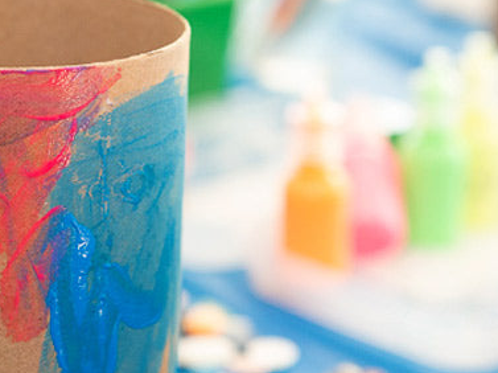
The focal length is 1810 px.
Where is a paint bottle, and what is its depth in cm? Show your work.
Location: (435, 156)
Edges: (435, 48), (435, 246)
Span in the image = 246 - 48 = 198 px
Real span ≈ 8.0 cm
Depth = focal length * real span / span in the image = 1810 * 8.0 / 198 = 73.1 cm
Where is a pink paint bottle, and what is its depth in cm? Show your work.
Location: (373, 187)
Edges: (362, 99), (382, 255)
Span in the image = sqrt((382 - 362)^2 + (255 - 99)^2) = 157 px
Real span ≈ 6.3 cm
Depth = focal length * real span / span in the image = 1810 * 6.3 / 157 = 72.6 cm
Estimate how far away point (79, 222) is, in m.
0.49
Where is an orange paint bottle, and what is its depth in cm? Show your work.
Location: (317, 191)
Edges: (313, 103), (322, 265)
Span in the image = sqrt((322 - 313)^2 + (265 - 103)^2) = 162 px
Real span ≈ 6.3 cm
Depth = focal length * real span / span in the image = 1810 * 6.3 / 162 = 70.4 cm
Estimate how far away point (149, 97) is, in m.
0.50
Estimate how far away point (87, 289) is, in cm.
49.7
